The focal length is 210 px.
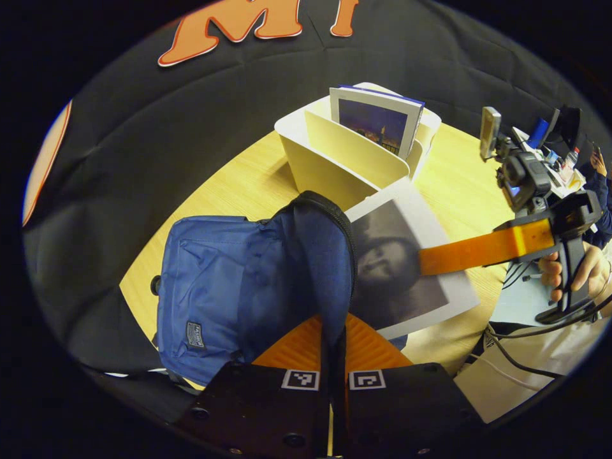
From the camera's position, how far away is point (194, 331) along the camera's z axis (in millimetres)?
249

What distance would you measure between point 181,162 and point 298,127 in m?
0.29

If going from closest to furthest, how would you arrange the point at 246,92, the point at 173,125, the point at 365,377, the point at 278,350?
the point at 365,377 → the point at 278,350 → the point at 173,125 → the point at 246,92

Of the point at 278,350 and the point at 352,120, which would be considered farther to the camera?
the point at 352,120

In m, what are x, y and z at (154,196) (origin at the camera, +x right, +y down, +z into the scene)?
(-0.363, -0.089, 0.382)

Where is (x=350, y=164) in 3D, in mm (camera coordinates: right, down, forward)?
(87, -149, 381)

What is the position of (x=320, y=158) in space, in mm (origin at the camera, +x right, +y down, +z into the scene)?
(21, -122, 290)

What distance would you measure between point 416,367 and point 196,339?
31.2 cm

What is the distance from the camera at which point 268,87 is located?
440 millimetres

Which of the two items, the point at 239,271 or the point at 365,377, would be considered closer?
the point at 365,377

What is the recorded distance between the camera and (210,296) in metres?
0.28

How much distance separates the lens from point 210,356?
0.22 m

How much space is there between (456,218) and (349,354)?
16.74 inches

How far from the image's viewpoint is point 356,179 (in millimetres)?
276

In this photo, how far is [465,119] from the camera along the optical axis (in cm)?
72.4

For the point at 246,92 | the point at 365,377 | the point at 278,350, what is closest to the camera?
the point at 365,377

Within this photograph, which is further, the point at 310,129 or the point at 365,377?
the point at 310,129

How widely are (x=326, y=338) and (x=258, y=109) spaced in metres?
0.62

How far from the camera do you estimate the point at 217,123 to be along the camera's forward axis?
0.41 m

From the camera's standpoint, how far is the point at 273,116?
1.785 feet

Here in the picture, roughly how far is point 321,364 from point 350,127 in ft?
1.32

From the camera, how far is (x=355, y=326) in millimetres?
114

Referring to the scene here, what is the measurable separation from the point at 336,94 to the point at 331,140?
0.354ft
